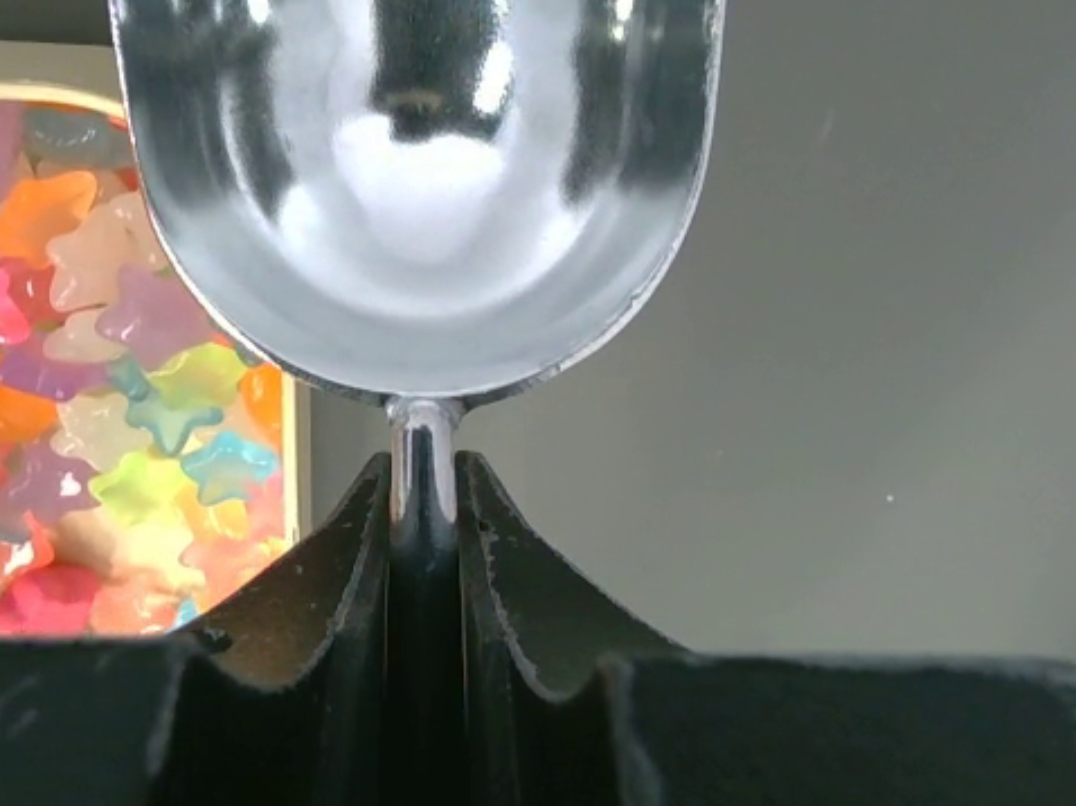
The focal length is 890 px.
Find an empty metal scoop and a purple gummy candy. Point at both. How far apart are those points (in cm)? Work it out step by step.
Empty metal scoop: pixel (419, 73), depth ≈ 9.6 cm
Purple gummy candy: pixel (3, 365), depth ≈ 16.4 cm
Gap in the image plane ≈ 8.7 cm
Depth gap = 16.4 − 9.6 = 6.8 cm
Total distance = √(gap in the image plane² + depth gap²) = √(8.7² + 6.8²) = 11.0 cm
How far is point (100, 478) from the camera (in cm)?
18.3
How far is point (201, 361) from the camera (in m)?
0.167
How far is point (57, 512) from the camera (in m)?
0.191
